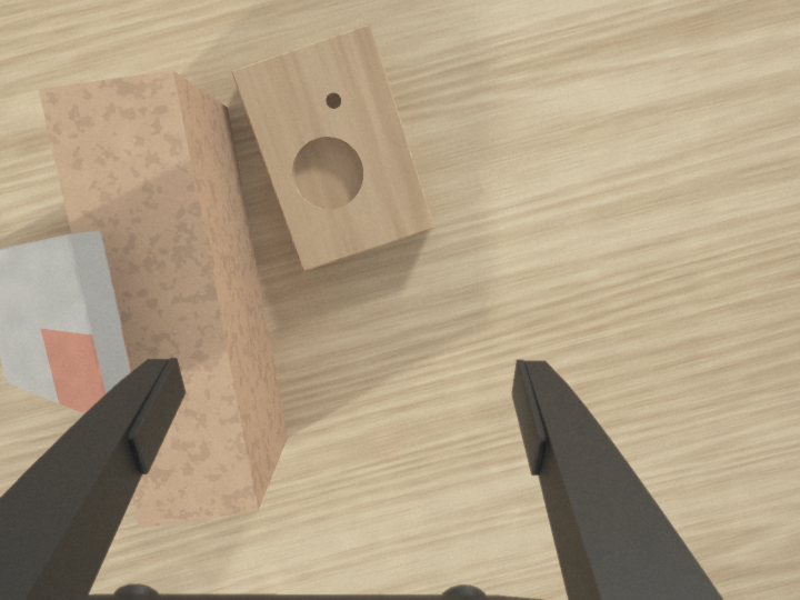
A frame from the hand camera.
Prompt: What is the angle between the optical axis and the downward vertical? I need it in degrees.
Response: 9

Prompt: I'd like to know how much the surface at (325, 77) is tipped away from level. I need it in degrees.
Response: 0

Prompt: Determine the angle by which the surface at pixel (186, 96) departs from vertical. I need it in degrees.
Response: 0

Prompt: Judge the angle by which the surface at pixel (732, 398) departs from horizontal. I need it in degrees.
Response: 0

